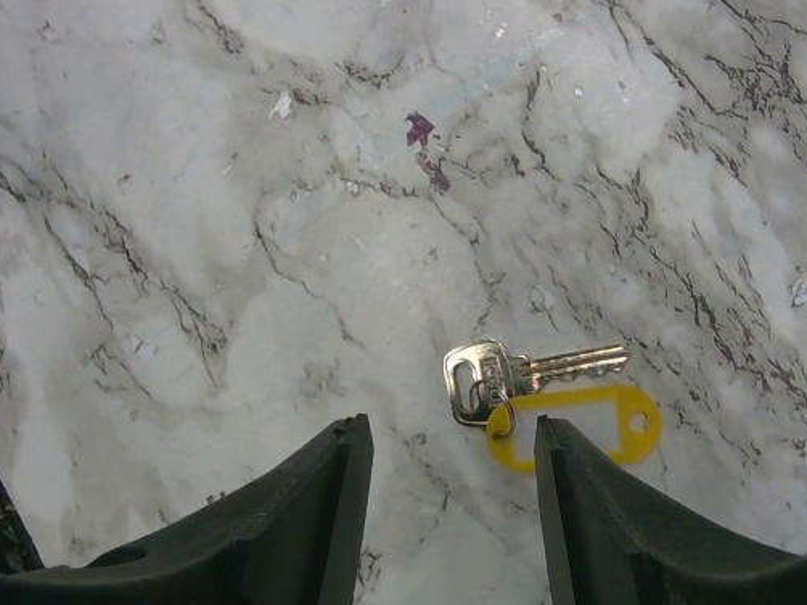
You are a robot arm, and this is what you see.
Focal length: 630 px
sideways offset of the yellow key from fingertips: Right 51 millimetres
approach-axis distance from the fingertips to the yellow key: 18 millimetres
